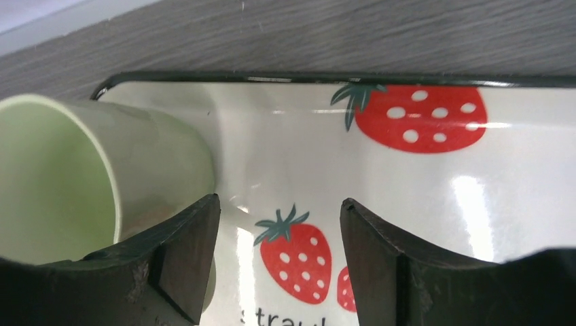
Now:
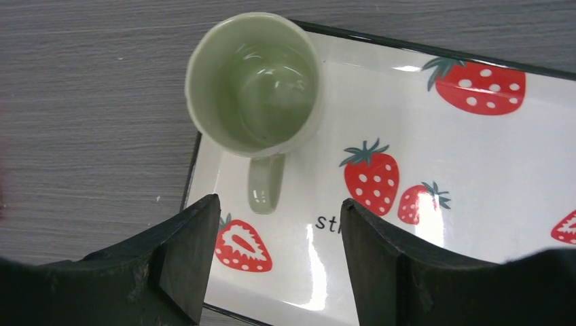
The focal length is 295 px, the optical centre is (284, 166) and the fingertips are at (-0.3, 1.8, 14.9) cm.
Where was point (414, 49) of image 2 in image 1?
[310, 80]
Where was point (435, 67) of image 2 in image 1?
[347, 98]
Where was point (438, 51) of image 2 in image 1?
[345, 76]
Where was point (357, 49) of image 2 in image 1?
[243, 91]
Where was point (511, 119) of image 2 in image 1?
[475, 154]
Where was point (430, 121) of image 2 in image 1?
[358, 172]
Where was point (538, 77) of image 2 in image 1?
[498, 90]
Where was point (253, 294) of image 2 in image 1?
out of view
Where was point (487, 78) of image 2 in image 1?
[424, 102]
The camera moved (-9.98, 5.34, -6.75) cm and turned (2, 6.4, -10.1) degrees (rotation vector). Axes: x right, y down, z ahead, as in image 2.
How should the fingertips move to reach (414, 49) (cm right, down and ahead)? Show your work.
Same point in image 1: (310, 80)
Lens distortion: small
Corrected for the turn = (310, 80) rotated by (-2, -6.4, 10.1) degrees = (291, 94)
Disparity in x = 291 - 414 = -123 px
Pixels from centre = 291 - 284 = 7 px
Depth = (focal length * move right - pixels from centre * move ahead) / disparity = (295 * (-9.98) - 7 * (-6.75)) / (-123) = (-2944.1 - (-47.25)) / (-123) = -2896.85 / (-123) = 23.6 cm
Right of the camera: about 10.5 cm
Down from the camera: about -9.5 cm
From the fingertips = (right, down, depth) - fingertips = (10.5, -9.5, 23.6) - (-0.3, 1.8, 14.9) = (10.8, -11.3, 8.7) cm
If I closed now, would that point be between the fingertips? no
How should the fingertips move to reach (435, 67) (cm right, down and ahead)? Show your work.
Same point in image 1: (347, 98)
Lens distortion: small
Corrected for the turn = (347, 98) rotated by (-2, -6.4, 10.1) degrees = (323, 119)
Disparity in x = 323 - 435 = -112 px
Pixels from centre = 323 - 284 = 39 px
Depth = (focal length * move right - pixels from centre * move ahead) / disparity = (295 * (-9.98) - 39 * (-6.75)) / (-112) = (-2944.1 - (-263.25)) / (-112) = -2680.85 / (-112) = 23.9 cm
Right of the camera = (x - centre x) * depth / focal length = (435 - 284) * 23.9 / 295 = 12.2 cm
Down from the camera = (y - centre y) * depth / focal length = (67 - 166) * 23.9 / 295 = -8.0 cm
From the fingertips = (right, down, depth) - fingertips = (12.2, -8.0, 23.9) - (-0.3, 1.8, 14.9) = (12.5, -9.8, 9.0) cm
If I closed now, would that point be between the fingertips? no
